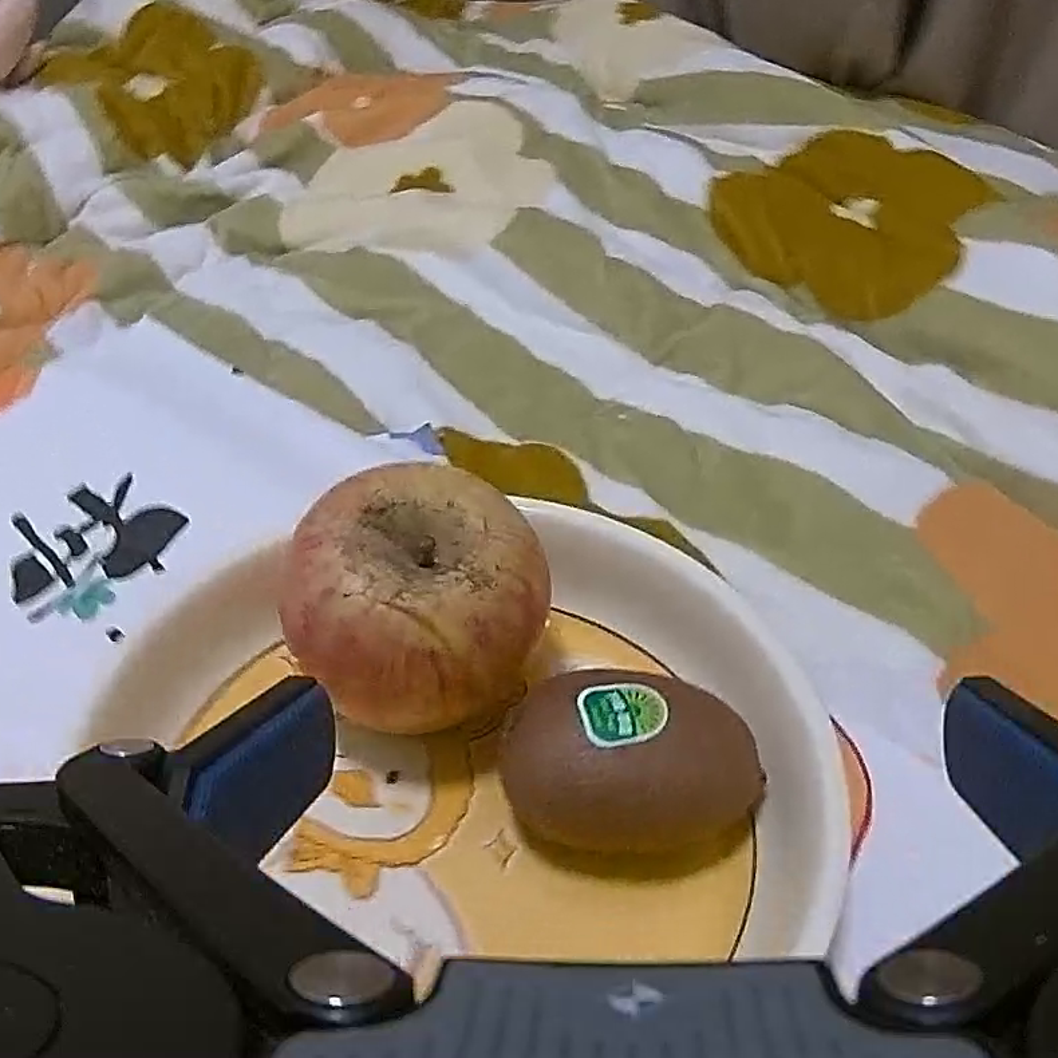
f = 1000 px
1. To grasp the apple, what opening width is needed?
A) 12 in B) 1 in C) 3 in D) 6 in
C) 3 in
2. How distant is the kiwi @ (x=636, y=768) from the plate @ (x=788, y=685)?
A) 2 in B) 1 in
A) 2 in
